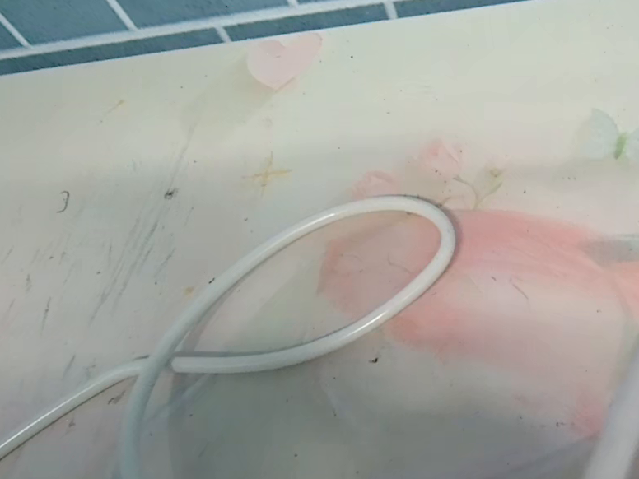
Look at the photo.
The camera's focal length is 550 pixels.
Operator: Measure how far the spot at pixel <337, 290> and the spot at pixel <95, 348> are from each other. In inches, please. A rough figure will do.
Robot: 5 inches
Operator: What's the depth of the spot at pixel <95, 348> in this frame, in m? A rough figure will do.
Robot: 0.30 meters
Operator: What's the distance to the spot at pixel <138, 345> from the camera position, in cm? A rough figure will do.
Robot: 29 centimeters
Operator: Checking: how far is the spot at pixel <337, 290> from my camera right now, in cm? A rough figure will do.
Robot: 26 centimeters
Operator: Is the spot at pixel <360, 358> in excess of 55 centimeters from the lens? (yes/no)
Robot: no
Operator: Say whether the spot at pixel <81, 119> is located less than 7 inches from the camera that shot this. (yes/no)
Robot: no
